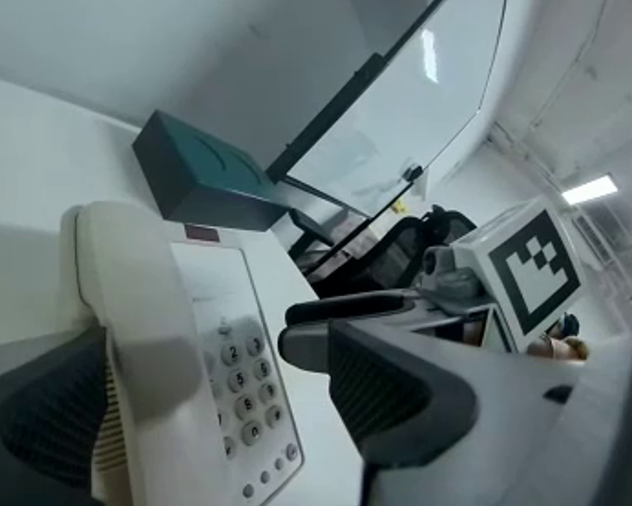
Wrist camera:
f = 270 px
Q1. Quick sanity check: the surface at (263,26) more than 77 cm out from the camera? Return a boolean.
A1. False

Q2. How far into the scene is the surface at (229,216), counting from the camera?
A2. The camera is 36.5 cm from the surface at (229,216).

Q3. The surface at (377,152) is less than 50 cm from camera, true? Return a boolean.
A3. False

Q4. Looking at this photo, would you say the surface at (223,6) is nearer to the camera than the surface at (410,147)? Return a boolean.
A4. True

Q5. Compute the depth difference, the surface at (106,101) minus the surface at (360,435).
A5. My estimate is 32.6 cm.

Q6. what is distance between the surface at (360,435) and the surface at (229,216)
A6. About 33.0 cm.

Q7. how far is it the surface at (223,6) to the surface at (263,26)
A7. It's about 12.8 cm.

